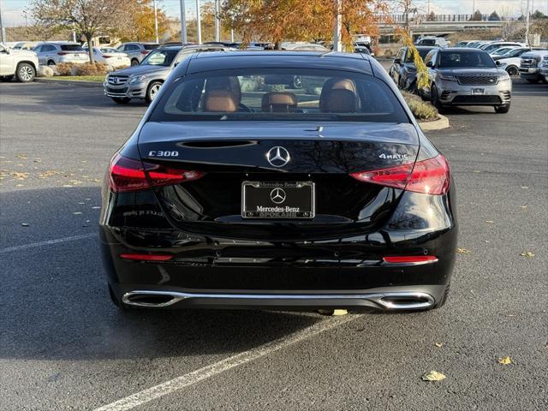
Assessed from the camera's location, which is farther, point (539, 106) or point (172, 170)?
point (539, 106)

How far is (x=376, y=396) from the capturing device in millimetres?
3668

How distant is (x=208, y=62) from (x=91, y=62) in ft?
121

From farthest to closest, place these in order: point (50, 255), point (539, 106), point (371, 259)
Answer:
point (539, 106) → point (50, 255) → point (371, 259)

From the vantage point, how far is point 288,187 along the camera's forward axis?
3.71 meters

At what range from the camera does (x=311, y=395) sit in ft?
12.1

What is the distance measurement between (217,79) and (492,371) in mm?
2537

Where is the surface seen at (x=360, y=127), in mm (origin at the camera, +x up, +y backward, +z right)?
(441, -4094, 489)

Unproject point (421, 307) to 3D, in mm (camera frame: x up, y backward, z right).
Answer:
(-554, -3938, 800)

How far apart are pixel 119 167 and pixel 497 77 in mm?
16393

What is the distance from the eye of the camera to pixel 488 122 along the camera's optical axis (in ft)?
55.7

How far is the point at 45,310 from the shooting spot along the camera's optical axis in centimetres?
485

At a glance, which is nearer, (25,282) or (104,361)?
(104,361)

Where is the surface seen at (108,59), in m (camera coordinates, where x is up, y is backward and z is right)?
(8.91, -44.38, -10.11)

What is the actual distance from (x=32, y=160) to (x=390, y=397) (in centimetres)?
883

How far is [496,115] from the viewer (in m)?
18.9

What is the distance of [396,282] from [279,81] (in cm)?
197

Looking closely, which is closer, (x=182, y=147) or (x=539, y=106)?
(x=182, y=147)

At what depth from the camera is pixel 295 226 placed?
3729 millimetres

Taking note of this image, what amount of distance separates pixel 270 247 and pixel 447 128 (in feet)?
42.7

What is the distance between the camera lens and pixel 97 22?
3962cm

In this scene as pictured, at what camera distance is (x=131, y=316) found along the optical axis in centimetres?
478

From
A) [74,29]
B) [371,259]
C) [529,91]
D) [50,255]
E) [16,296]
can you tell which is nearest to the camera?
[371,259]
